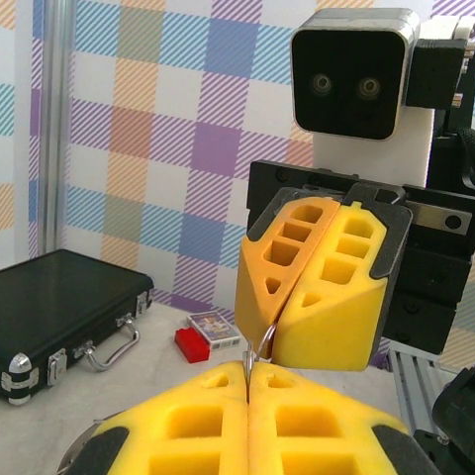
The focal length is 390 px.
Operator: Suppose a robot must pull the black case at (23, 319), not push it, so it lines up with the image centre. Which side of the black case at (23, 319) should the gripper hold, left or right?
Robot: right
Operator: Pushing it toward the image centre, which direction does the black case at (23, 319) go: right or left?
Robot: right
